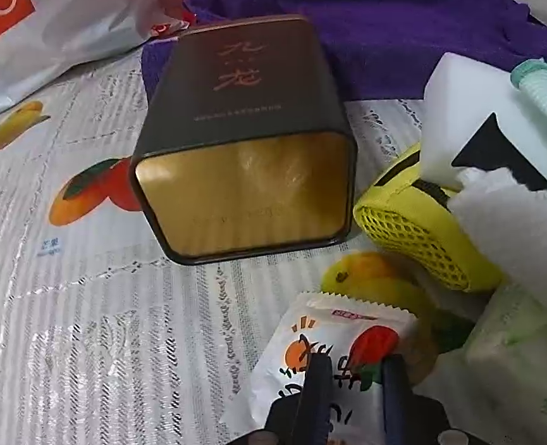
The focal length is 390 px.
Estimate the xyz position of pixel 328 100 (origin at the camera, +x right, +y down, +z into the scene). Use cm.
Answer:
(1.8, -4.4, 13.5)

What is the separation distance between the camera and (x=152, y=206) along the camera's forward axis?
0.470 feet

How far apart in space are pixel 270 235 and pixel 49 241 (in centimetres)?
13.1

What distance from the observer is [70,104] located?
0.972 feet

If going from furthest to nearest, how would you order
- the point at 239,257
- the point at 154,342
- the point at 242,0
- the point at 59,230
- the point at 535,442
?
1. the point at 242,0
2. the point at 59,230
3. the point at 239,257
4. the point at 154,342
5. the point at 535,442

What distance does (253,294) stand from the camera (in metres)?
0.16

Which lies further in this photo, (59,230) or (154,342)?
(59,230)

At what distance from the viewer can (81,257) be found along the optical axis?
183 millimetres

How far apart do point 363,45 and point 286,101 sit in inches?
4.68

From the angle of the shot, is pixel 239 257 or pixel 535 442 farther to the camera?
pixel 239 257

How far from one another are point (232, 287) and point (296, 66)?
0.10 meters

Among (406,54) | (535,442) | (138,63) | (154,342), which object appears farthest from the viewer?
(138,63)

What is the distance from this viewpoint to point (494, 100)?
0.12 m

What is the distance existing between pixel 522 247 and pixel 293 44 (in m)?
0.13

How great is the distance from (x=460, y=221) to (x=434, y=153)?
43 mm

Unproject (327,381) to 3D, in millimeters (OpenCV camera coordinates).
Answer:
(14, 43, 98)

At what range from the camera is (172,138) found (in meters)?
0.13

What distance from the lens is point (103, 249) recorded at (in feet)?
0.60

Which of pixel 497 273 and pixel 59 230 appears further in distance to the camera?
pixel 59 230

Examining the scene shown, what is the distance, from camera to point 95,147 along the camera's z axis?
0.24 m

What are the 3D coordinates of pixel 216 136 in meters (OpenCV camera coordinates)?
(-0.019, -0.028, 0.126)

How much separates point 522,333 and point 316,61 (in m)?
0.13

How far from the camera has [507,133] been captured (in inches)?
4.74
